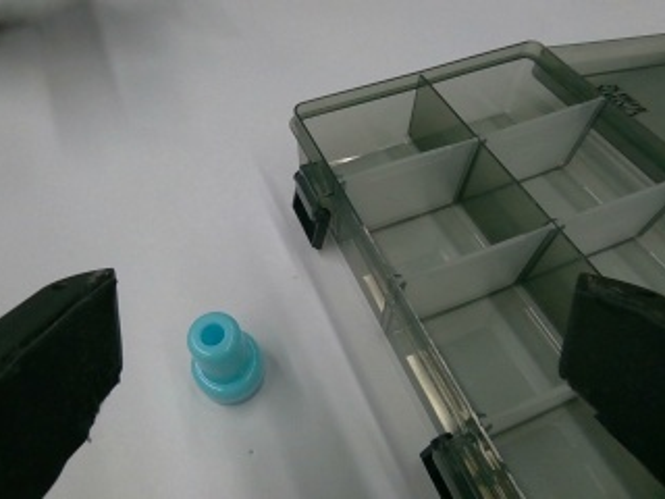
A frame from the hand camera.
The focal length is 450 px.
which nearer point (111, 369) vs the box at (497, 227) = point (111, 369)
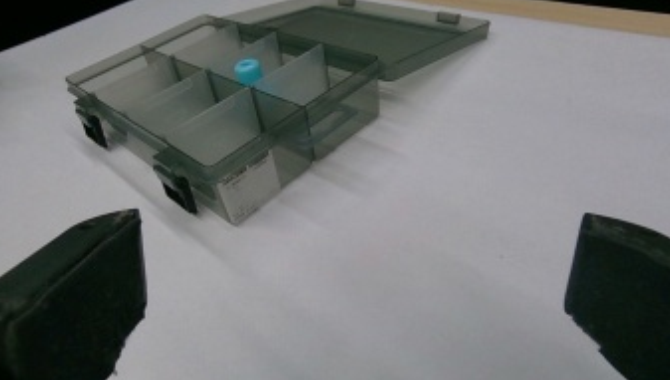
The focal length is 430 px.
which nearer the box at (219, 110) vs point (354, 379) = point (354, 379)
